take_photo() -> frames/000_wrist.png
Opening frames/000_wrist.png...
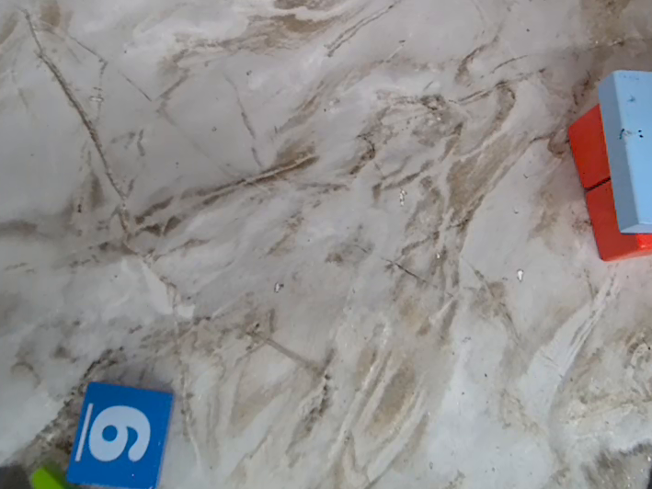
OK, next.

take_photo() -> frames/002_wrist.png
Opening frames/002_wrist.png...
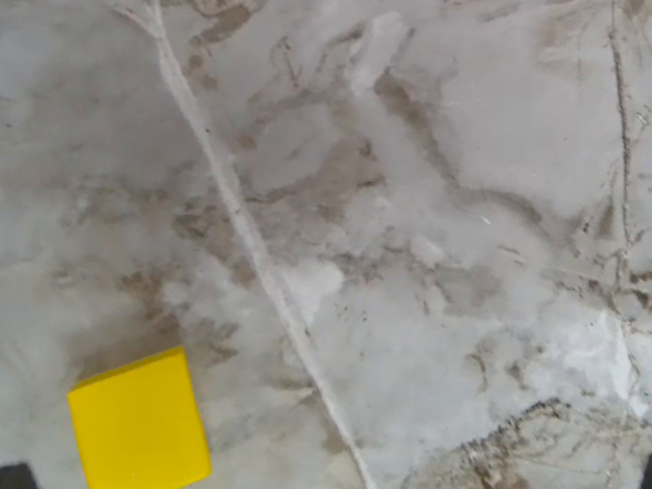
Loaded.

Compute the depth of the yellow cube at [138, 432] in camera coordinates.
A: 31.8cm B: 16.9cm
B: 16.9cm
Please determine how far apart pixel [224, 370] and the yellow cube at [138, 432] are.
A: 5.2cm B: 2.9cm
B: 2.9cm
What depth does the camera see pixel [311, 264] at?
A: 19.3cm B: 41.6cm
A: 19.3cm
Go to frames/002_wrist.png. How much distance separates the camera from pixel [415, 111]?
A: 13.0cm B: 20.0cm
B: 20.0cm
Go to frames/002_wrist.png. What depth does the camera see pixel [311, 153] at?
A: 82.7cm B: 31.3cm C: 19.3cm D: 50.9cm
C: 19.3cm
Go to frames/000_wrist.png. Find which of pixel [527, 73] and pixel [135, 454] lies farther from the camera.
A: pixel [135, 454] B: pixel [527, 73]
B: pixel [527, 73]
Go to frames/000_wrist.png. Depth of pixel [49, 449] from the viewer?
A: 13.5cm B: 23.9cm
B: 23.9cm
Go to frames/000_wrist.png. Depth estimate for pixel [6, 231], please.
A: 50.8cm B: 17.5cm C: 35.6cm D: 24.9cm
D: 24.9cm
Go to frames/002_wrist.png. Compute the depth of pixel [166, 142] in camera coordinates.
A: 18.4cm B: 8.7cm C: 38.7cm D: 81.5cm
A: 18.4cm
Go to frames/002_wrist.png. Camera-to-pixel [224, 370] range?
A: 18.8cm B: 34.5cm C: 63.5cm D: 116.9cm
A: 18.8cm
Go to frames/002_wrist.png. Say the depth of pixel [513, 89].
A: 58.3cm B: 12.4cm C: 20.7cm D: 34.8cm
C: 20.7cm
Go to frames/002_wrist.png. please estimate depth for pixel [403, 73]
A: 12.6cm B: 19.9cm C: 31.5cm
B: 19.9cm
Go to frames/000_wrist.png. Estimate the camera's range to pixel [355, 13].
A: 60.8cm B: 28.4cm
B: 28.4cm
